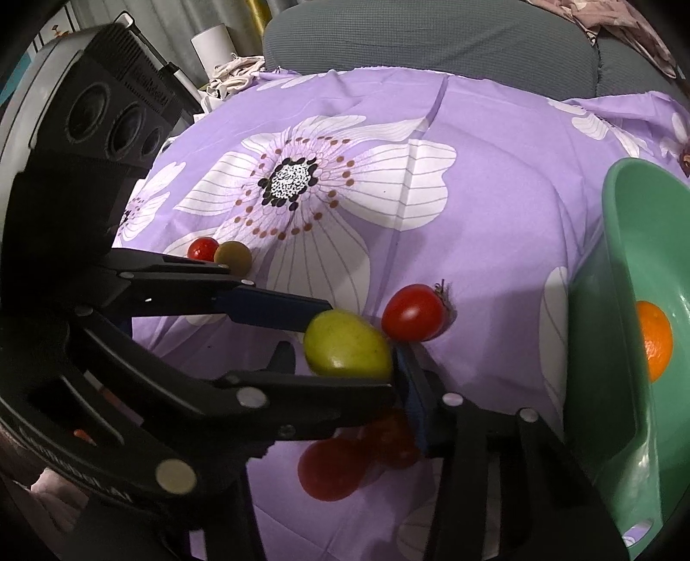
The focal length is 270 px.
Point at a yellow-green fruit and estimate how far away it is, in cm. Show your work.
Position in the image: (341, 343)
Endpoints: (303, 340), (389, 347)
Size in pixels = √((389 − 303)² + (347 − 340)²) = 86 px
Real size ≈ 3.5 cm
Distance = focal length × real size / size in pixels = 270 × 3.5 / 86 = 11.0 cm
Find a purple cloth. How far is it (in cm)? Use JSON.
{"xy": [362, 184], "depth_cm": 17.0}
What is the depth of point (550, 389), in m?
0.072
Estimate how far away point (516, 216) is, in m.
0.120
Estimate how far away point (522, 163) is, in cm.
13.9
